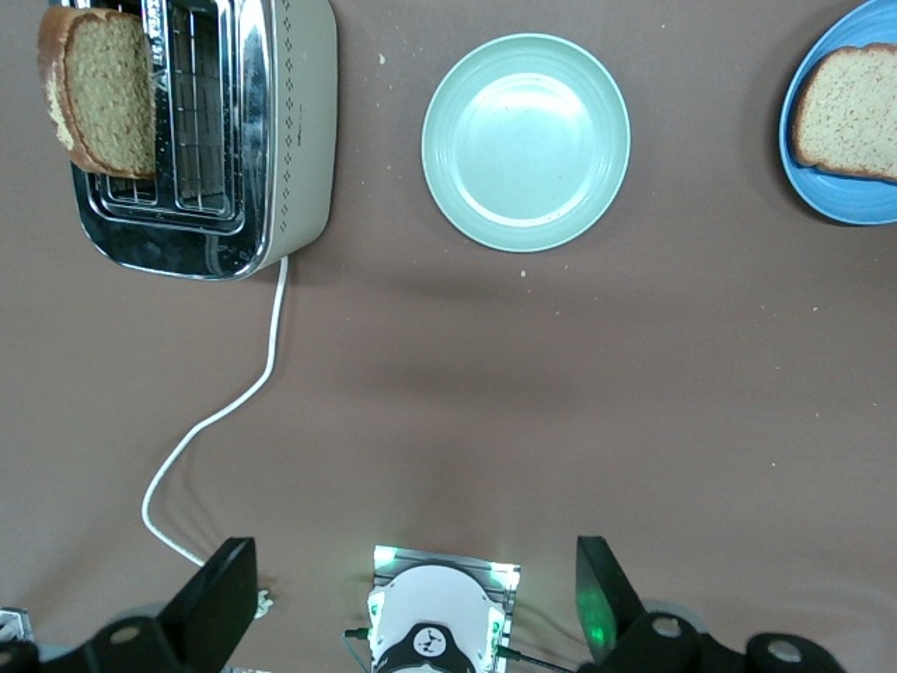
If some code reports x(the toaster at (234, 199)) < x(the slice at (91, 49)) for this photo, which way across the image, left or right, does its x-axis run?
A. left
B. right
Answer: A.
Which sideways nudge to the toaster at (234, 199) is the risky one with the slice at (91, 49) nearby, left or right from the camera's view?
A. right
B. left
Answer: B.
